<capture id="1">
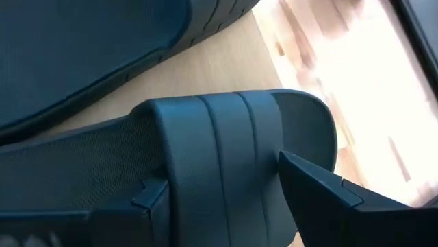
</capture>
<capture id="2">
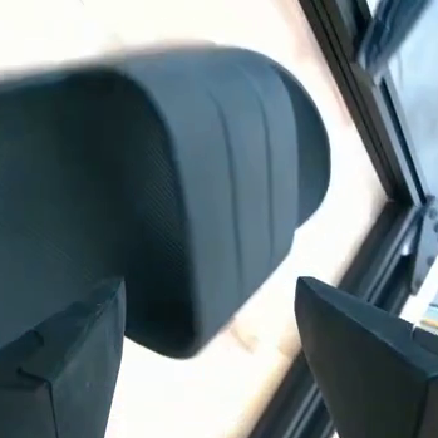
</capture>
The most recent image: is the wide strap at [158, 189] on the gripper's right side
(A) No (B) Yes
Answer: A
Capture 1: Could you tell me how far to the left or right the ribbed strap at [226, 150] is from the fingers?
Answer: 7 millimeters left
